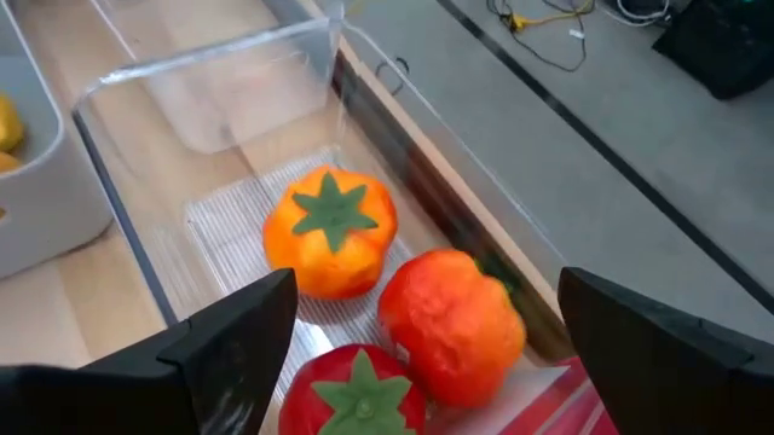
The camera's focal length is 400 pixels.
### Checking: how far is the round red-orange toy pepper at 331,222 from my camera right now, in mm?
212

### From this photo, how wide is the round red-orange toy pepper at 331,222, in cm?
6.6

